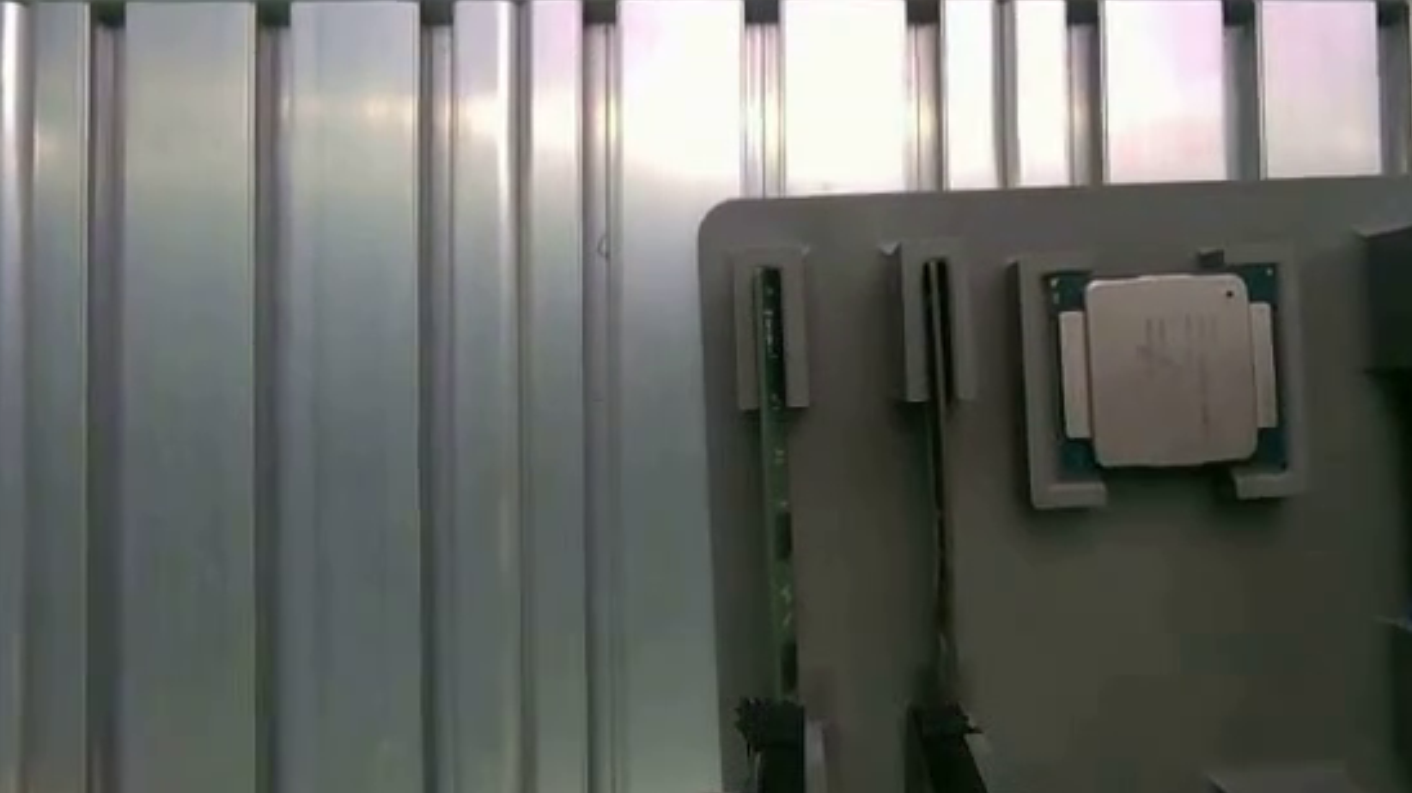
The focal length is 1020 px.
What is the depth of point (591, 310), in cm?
24.4
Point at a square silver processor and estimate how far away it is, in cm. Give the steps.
Pixel: (1173, 356)
Edge pixels: (1168, 275), (1176, 463)
Apparent size = sqrt((1176 - 1168)^2 + (463 - 275)^2) = 188 px
Actual size ≈ 4.2 cm
Depth = focal length * actual size / apparent size = 1020 * 4.2 / 188 = 22.8 cm
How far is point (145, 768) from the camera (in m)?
0.236
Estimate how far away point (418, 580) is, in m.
0.239
